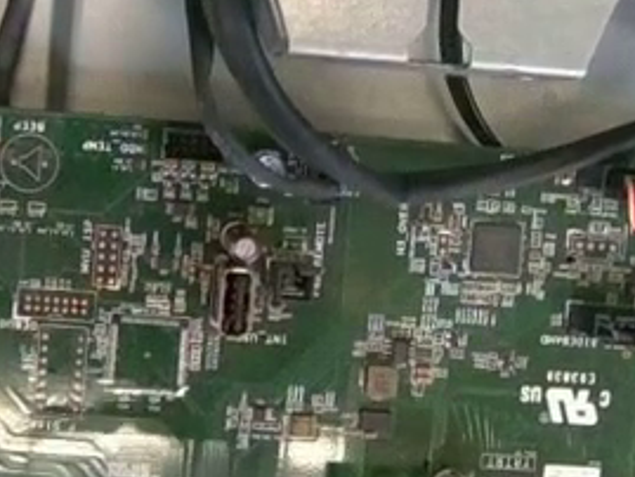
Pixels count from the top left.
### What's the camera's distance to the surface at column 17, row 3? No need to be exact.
8 inches

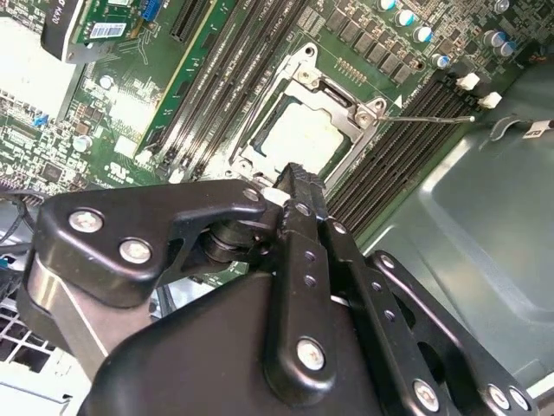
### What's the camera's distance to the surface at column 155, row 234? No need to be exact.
3 inches

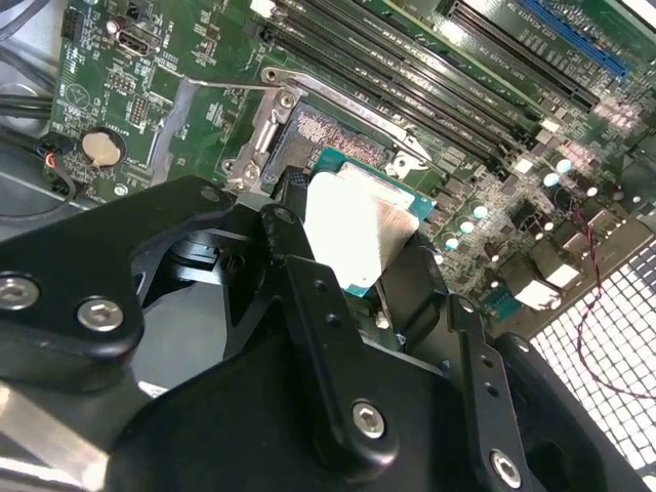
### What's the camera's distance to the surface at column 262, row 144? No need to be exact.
9 inches

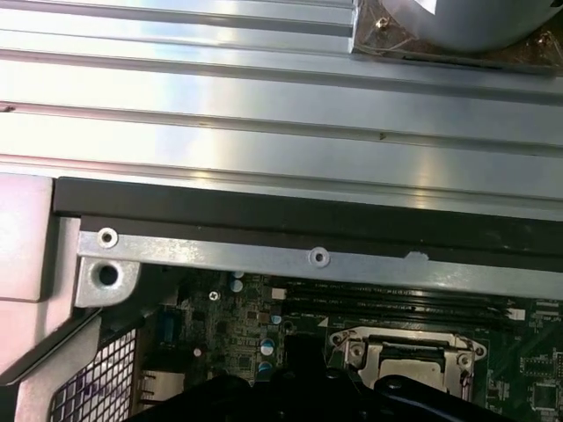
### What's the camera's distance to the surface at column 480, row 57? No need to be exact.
10 inches

